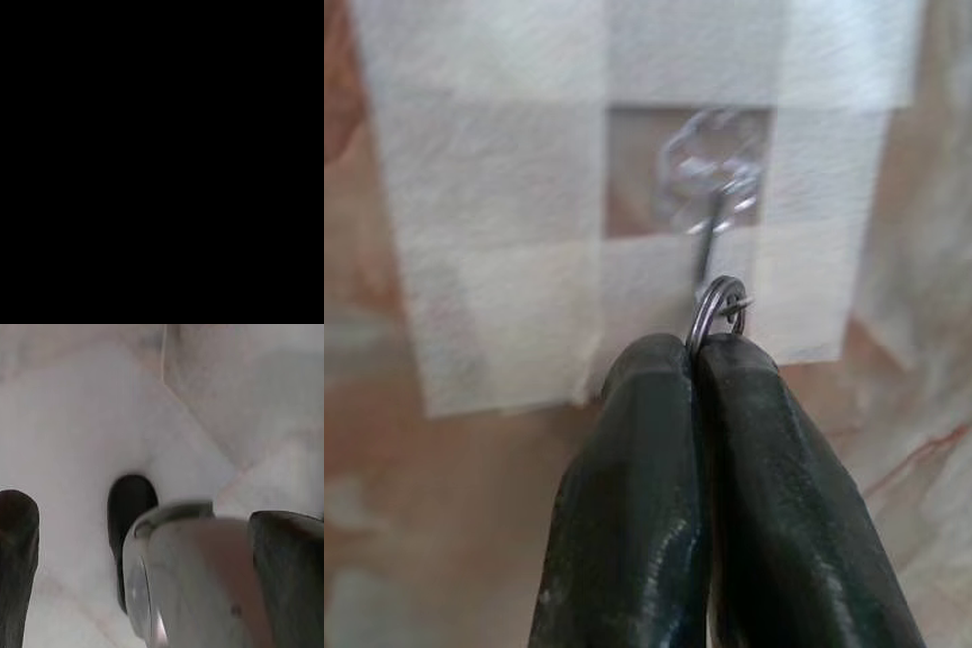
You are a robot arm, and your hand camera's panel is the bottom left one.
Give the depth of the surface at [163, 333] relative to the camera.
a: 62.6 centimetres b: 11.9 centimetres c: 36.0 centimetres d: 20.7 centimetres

a

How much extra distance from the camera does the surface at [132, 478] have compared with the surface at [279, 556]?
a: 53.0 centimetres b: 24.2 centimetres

a

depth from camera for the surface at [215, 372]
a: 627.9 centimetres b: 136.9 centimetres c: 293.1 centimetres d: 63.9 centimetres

d

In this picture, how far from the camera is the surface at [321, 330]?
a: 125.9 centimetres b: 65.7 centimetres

b

